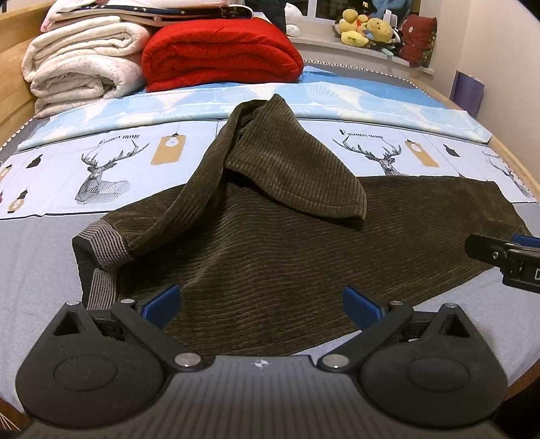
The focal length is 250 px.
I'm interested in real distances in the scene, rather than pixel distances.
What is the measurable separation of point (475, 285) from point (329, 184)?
0.297 m

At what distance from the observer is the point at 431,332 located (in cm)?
6.6

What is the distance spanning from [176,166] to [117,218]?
0.204 meters

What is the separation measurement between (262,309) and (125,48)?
0.950 m

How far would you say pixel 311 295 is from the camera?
0.903 ft

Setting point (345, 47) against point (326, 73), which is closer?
point (326, 73)

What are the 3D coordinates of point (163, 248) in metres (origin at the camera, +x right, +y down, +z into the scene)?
(-0.125, 0.028, 0.296)

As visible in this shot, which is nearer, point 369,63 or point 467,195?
point 467,195

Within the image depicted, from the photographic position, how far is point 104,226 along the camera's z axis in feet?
0.822

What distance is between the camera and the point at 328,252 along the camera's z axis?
319mm

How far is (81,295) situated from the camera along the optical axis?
0.850 ft

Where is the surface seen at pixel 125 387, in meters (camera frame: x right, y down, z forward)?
(-0.033, 0.038, 0.044)

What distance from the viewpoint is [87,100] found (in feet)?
2.262

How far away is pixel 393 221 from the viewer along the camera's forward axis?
366 millimetres

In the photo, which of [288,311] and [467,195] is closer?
[288,311]

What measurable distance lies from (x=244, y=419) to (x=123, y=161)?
0.544 metres

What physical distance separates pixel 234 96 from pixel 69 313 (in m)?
0.757

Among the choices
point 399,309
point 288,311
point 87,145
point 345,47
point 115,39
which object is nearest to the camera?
point 399,309

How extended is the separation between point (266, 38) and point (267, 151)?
541 mm

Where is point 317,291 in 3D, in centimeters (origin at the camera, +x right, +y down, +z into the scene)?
(6.1, 7.5, 27.9)

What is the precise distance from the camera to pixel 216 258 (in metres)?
0.296

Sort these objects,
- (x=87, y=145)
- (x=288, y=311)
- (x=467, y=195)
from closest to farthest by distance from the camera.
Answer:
(x=288, y=311) → (x=467, y=195) → (x=87, y=145)

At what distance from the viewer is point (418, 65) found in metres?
1.091
